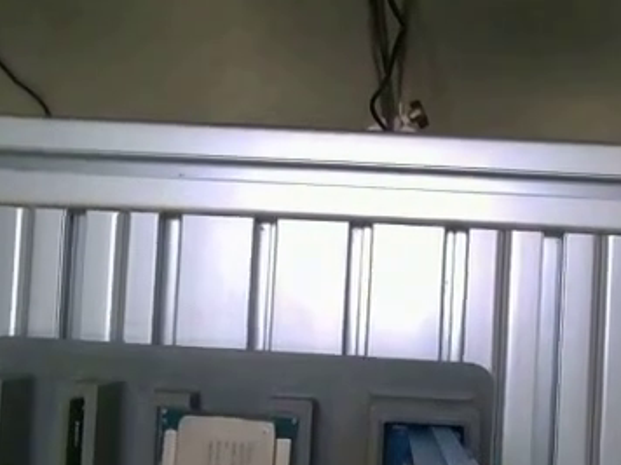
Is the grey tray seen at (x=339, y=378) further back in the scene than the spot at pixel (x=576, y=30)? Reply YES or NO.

NO

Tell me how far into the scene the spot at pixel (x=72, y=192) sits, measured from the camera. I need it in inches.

Roughly 11.8in.

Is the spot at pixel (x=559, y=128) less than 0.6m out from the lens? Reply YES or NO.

NO

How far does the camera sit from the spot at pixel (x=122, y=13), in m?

I'd estimate 1.232m.

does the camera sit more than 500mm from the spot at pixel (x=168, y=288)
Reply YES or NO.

NO

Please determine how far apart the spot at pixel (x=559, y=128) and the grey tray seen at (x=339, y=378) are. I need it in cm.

Close to 95.8cm.

